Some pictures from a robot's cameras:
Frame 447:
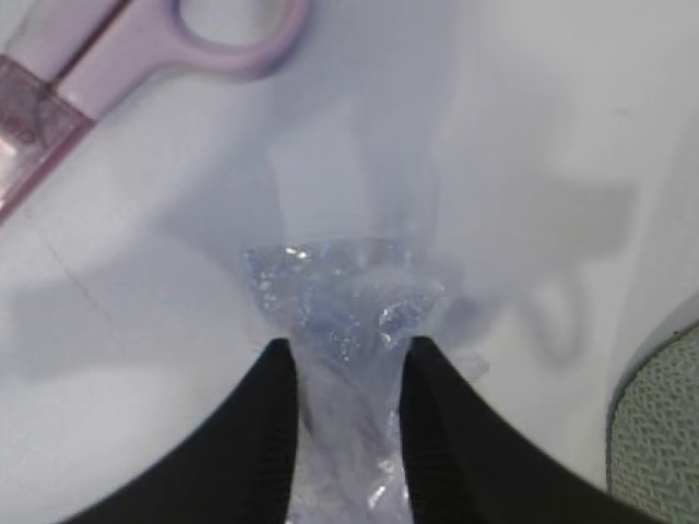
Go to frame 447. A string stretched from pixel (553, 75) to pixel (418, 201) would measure 48 mm.
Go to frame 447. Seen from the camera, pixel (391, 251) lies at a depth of 139 mm.
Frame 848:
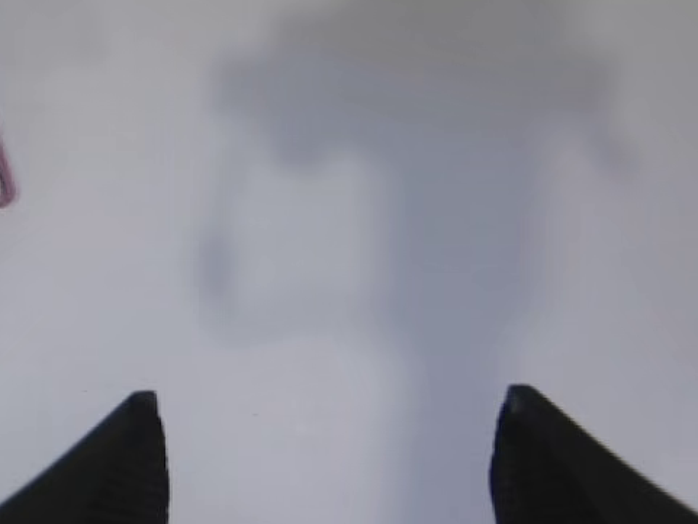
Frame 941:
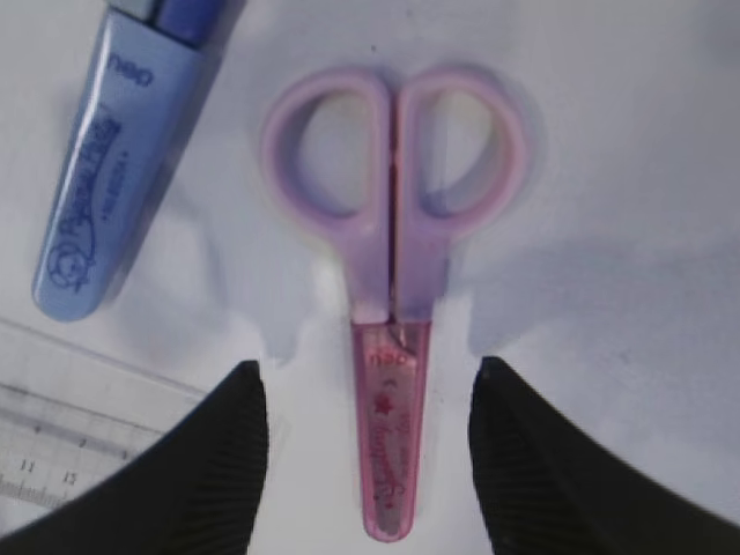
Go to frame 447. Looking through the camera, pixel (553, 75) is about 139 mm away.
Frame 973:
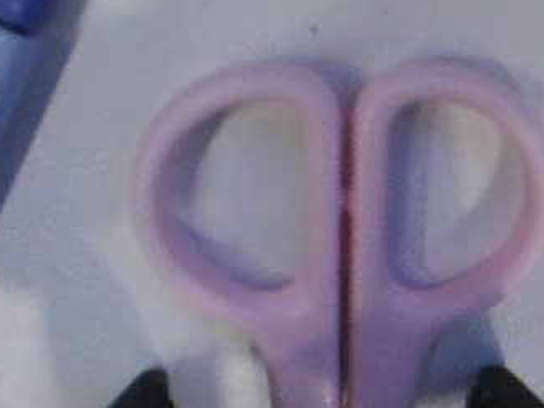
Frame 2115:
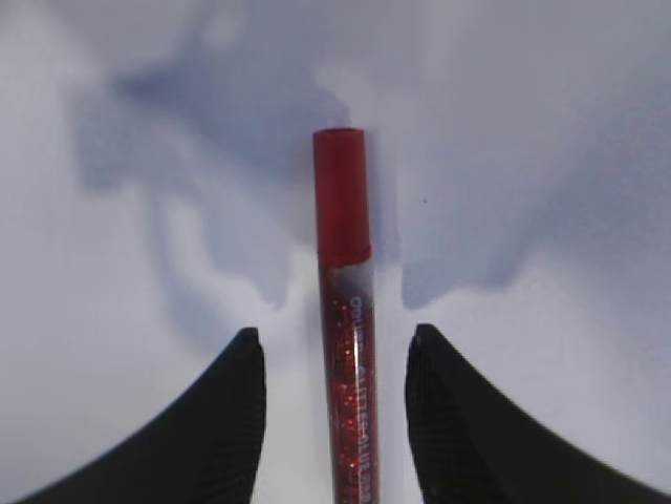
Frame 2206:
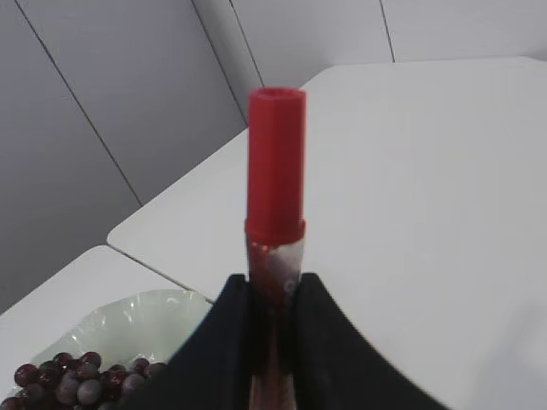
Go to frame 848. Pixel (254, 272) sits 324 mm from the camera.
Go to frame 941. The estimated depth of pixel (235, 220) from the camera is 125 mm.
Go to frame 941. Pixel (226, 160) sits 119 mm from the camera.
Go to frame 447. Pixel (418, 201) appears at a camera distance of 137 mm.
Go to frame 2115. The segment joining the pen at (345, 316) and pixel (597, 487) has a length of 78 mm.
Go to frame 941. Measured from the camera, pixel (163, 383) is 141 mm away.
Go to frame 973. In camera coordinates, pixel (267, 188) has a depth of 106 mm.
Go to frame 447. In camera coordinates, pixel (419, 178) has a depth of 135 mm.
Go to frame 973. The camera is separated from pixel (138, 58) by 102 mm.
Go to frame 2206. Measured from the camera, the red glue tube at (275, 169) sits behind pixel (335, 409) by 27 mm.
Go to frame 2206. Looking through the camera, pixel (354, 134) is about 736 mm away.
